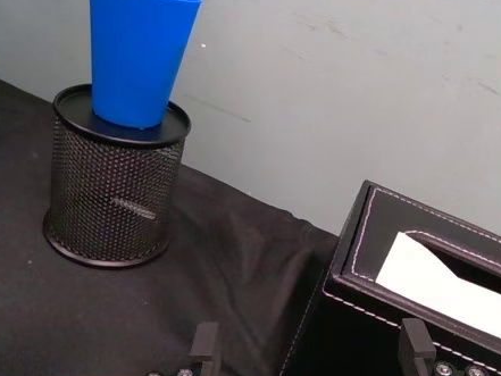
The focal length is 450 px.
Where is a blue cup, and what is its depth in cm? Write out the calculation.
Location: (143, 14)
Edge pixels: (91, 36), (179, 64)
Size in pixels = √((179 - 91)² + (64 - 36)²) = 92 px
Actual size ≈ 5.0 cm
Depth = focal length · actual size / size in pixels = 450 · 5.0 / 92 = 24.5 cm
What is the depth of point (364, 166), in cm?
71.4
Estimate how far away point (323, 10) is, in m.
0.640
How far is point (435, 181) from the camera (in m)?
0.687
